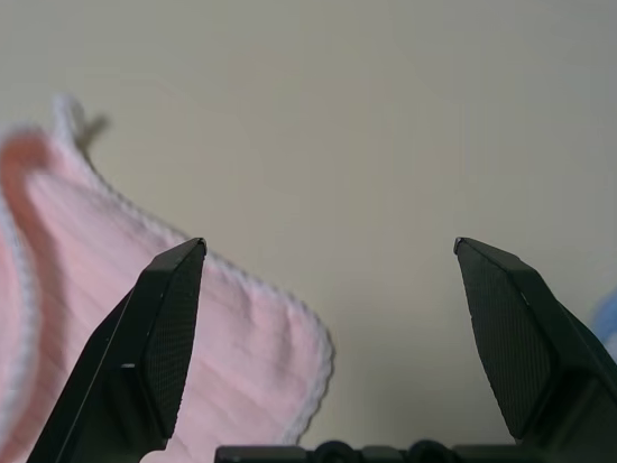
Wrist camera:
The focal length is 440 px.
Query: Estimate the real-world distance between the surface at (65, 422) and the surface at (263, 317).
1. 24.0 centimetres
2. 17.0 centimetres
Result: 2.
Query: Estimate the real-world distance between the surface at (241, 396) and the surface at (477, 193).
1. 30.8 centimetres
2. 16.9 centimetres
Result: 2.
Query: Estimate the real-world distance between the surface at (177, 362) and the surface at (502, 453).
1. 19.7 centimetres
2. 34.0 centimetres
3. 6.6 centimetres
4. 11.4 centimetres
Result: 3.
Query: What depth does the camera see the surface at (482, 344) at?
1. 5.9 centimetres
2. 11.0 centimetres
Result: 2.
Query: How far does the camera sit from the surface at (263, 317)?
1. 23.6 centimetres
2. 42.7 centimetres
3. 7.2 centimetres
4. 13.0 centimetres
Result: 1.
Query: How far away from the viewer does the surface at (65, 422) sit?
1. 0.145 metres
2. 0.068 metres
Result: 2.
